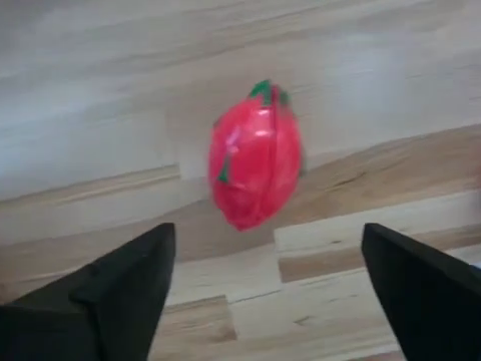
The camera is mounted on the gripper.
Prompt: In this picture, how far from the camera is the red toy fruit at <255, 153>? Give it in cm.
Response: 15

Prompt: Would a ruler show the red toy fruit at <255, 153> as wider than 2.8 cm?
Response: Yes.

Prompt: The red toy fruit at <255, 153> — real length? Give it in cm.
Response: 7

